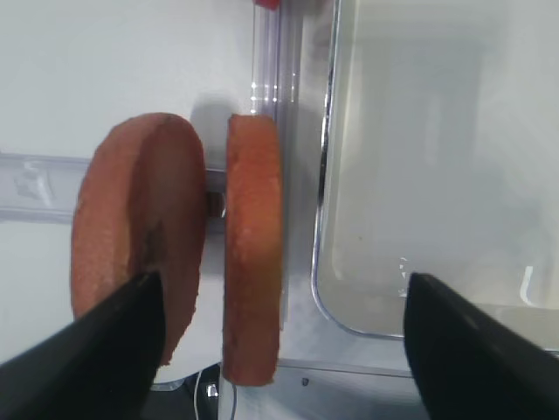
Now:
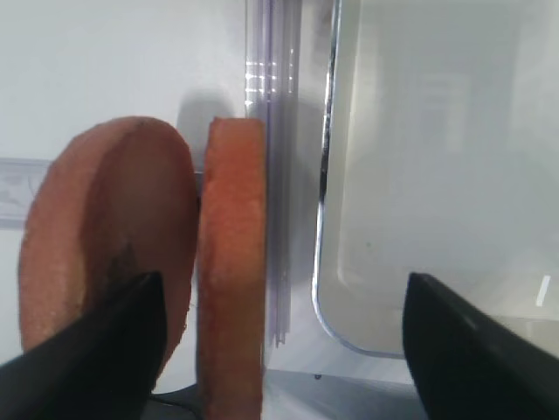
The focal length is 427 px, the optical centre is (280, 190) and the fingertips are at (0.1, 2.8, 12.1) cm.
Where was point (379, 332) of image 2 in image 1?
[371, 317]
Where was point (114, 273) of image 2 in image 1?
[150, 244]
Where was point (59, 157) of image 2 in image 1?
[104, 142]
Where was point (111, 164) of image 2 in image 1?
[147, 149]
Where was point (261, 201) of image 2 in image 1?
[279, 179]
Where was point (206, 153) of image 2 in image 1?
[229, 142]
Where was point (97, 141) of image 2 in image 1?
[135, 129]
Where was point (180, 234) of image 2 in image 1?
[195, 222]
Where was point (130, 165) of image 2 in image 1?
[161, 152]
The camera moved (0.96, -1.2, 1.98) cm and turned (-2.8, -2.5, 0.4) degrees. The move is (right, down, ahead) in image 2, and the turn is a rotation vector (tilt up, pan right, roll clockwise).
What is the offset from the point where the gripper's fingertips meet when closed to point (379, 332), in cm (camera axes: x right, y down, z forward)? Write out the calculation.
In image 1: (371, 317)
Lens distortion: small
Corrected for the turn = (371, 317) rotated by (2.8, 2.5, -0.4) degrees = (390, 295)
Shift in y = 295 - 332 = -37 px
Pixels from centre = 295 - 190 = 105 px
Depth = (focal length · move down - pixels from centre · move ahead) / shift = (427 · (-1.2) - 105 · 1.98) / (-37) = (-512.4 - 207.9) / (-37) = -720.3 / (-37) = 19.5 cm
Right of the camera = (x - centre x) · depth / focal length = (379 - 280) · 19.5 / 427 = 4.5 cm
Down from the camera = (y - centre y) · depth / focal length = (332 - 190) · 19.5 / 427 = 6.5 cm
Offset = (right, down, depth) - fingertips = (4.5, 6.5, 19.5) - (0.1, 2.8, 12.1) = (4.4, 3.7, 7.4) cm
Between the fingers? no
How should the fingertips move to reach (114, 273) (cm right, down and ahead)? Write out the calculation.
In image 1: (150, 244)
Lens distortion: small
Corrected for the turn = (150, 244) rotated by (2.8, 2.5, -0.4) degrees = (171, 223)
Shift in x = 171 - 114 = 57 px
Pixels from centre = 171 - 280 = -109 px
Depth = (focal length · move right - pixels from centre · move ahead) / shift = (427 · 0.96 - (-109) · 1.98) / 57 = (409.92 - (-215.82)) / 57 = 625.74 / 57 = 11.0 cm
Right of the camera = (x - centre x) · depth / focal length = (114 - 280) · 11.0 / 427 = -4.3 cm
Down from the camera = (y - centre y) · depth / focal length = (273 - 190) · 11.0 / 427 = 2.1 cm
Offset = (right, down, depth) - fingertips = (-4.3, 2.1, 11.0) - (0.1, 2.8, 12.1) = (-4.4, -0.7, -1.1) cm
Between the fingers? maybe
